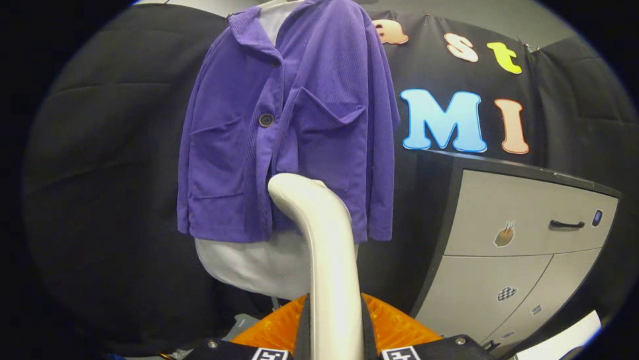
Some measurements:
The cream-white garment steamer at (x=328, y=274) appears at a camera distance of 4.5 inches.
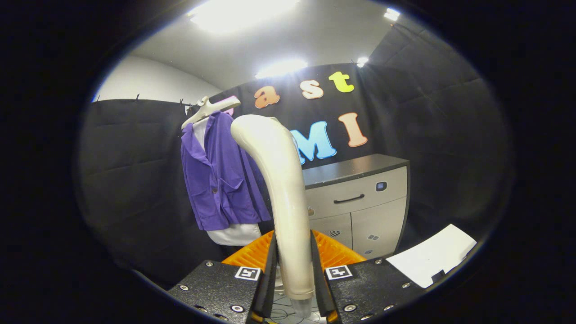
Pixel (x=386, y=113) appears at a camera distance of 33.0 inches.
